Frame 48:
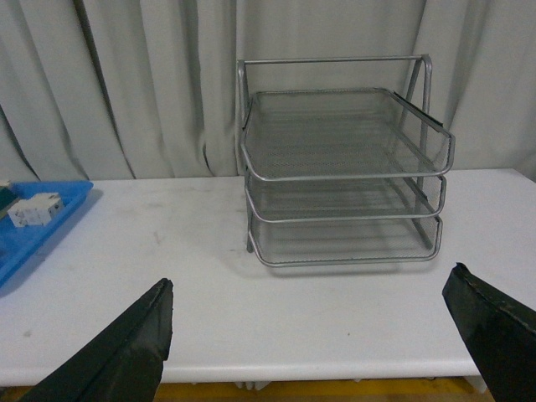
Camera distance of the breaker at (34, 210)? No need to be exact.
584mm
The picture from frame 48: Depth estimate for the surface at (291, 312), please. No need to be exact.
420mm
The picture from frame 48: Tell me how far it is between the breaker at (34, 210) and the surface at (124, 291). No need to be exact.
272mm
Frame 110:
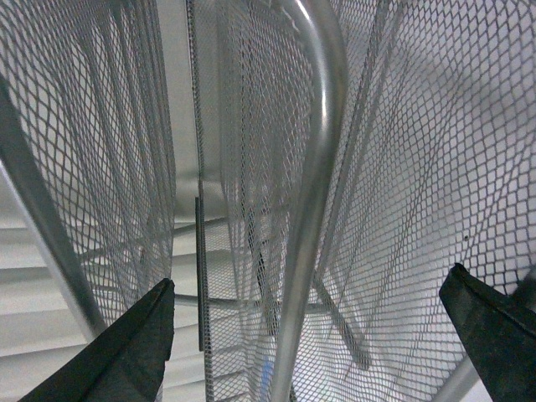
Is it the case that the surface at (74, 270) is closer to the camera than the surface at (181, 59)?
yes
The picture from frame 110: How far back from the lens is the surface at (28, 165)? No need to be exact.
78mm
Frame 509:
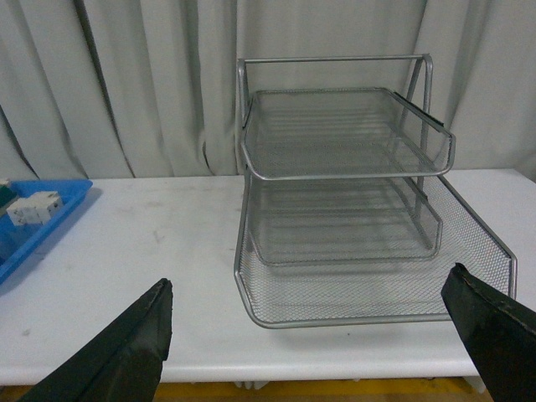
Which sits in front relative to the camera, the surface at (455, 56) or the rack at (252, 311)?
the rack at (252, 311)
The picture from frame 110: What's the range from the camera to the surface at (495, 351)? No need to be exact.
81mm
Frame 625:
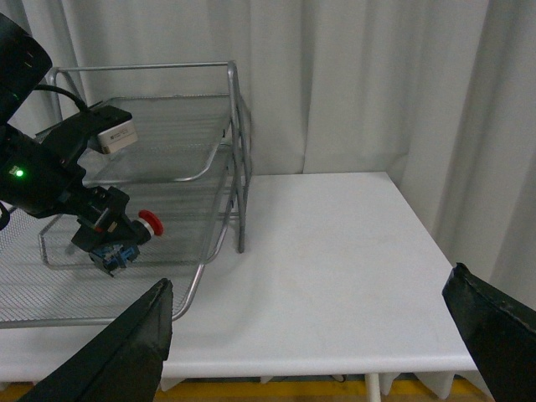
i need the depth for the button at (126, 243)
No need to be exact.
351mm
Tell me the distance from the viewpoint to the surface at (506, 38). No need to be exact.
583mm
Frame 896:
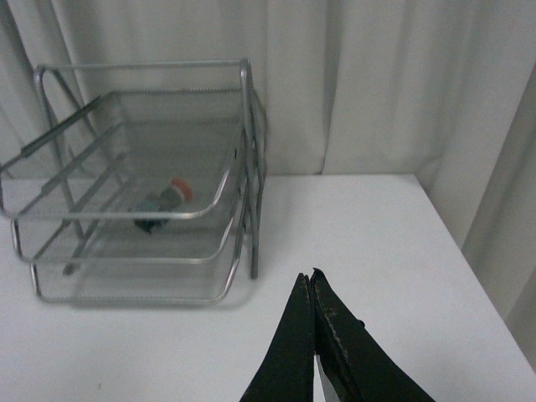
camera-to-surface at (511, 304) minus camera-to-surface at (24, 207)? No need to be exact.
331mm
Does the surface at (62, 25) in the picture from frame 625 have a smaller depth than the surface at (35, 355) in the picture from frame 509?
no
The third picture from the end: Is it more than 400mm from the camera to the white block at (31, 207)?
yes
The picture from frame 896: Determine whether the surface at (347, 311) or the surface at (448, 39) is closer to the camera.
the surface at (347, 311)
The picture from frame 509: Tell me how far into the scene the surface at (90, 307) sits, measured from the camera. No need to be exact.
436mm
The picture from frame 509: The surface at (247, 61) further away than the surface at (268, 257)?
yes
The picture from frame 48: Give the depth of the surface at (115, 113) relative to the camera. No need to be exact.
651mm
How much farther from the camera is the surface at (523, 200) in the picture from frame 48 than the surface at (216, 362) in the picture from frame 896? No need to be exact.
246mm
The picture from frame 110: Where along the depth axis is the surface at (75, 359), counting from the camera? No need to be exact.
68mm
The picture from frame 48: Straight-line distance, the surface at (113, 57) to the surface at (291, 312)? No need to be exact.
539mm
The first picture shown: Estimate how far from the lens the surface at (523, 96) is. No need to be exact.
637mm
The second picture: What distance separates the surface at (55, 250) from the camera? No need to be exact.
88mm
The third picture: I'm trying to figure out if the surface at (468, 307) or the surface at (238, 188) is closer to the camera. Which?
the surface at (468, 307)
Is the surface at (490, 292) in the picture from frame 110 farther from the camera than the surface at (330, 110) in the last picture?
no
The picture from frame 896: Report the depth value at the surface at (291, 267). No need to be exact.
487mm
